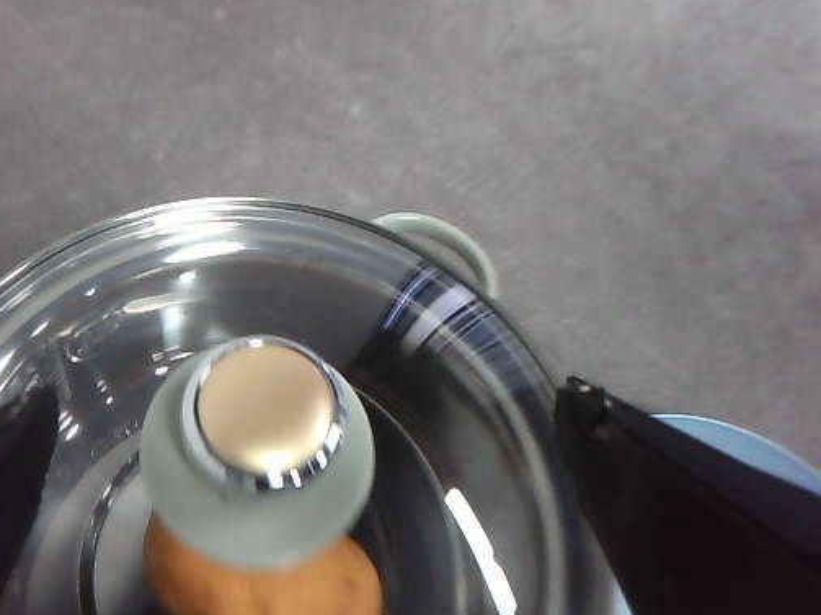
how much up/down does the arm need to go, in the end effector's frame, to face the orange-brown potato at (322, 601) straight on
Give it in cm.
down 13.4 centimeters
offset fingertips→the lid at (470, 532), gripper frame, all three axes
Give it in cm.
right 6.8 centimeters; down 14.8 centimeters; forward 13.9 centimeters
